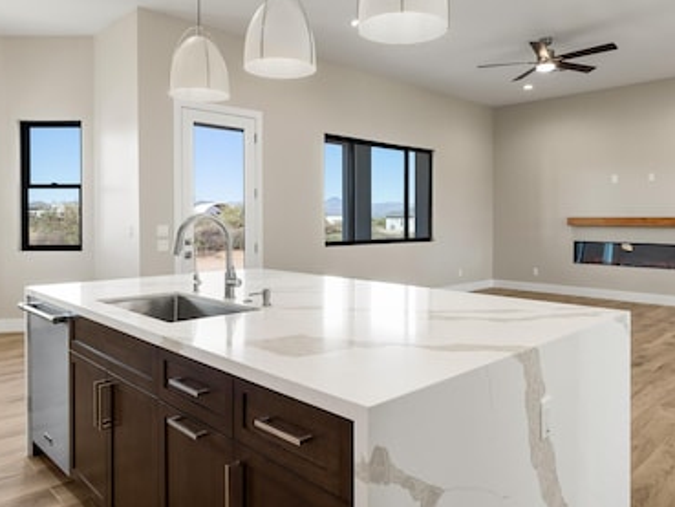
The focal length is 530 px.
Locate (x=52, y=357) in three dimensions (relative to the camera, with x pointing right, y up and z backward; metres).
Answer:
(-1.32, -0.48, -2.54)

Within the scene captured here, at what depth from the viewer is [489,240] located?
9.01 meters

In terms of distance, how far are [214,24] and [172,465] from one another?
14.9 feet

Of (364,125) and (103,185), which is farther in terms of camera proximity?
(364,125)

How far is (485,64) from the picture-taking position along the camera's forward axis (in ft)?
21.0

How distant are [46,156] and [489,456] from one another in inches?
226

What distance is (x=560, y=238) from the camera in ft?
26.9

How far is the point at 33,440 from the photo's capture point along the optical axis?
111 inches

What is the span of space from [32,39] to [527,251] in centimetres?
732

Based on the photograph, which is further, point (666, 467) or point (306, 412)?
point (666, 467)

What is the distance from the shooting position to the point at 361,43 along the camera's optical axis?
561cm

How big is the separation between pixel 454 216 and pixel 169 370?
7056 millimetres

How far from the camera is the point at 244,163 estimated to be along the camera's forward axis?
5500 mm

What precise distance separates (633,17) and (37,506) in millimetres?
5780

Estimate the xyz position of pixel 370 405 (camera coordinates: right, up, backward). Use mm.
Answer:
(64, -286, -1023)

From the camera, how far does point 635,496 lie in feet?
7.72

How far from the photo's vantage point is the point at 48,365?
2.59 meters

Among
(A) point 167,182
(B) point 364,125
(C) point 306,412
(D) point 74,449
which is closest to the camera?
(C) point 306,412

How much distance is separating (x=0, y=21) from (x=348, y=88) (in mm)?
3659

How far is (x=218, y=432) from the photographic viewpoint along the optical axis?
4.84 feet

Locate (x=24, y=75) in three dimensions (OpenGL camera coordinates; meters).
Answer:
(-3.20, 1.83, -5.50)

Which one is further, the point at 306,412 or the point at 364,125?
the point at 364,125

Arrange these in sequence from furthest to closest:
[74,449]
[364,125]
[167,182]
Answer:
[364,125] → [167,182] → [74,449]
